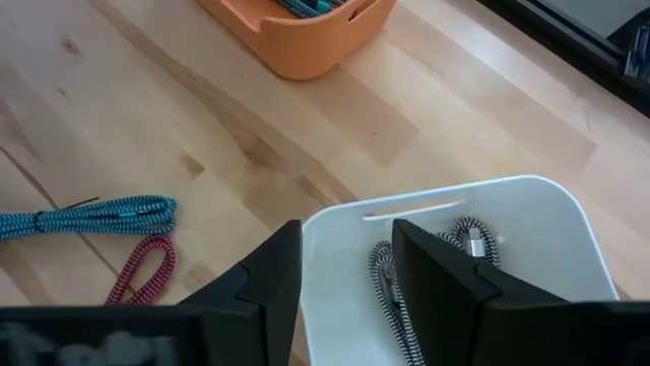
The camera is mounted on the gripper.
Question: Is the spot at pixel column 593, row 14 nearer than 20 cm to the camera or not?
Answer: nope

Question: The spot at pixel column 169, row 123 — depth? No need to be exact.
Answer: It's 24 cm away.

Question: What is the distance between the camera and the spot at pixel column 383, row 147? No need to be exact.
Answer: Maybe 25 cm.

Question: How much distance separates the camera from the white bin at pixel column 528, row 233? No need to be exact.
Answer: It's 18 cm away.

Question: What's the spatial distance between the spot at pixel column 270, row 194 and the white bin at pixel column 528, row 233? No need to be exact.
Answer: About 16 cm.

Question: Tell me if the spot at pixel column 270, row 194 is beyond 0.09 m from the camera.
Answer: yep

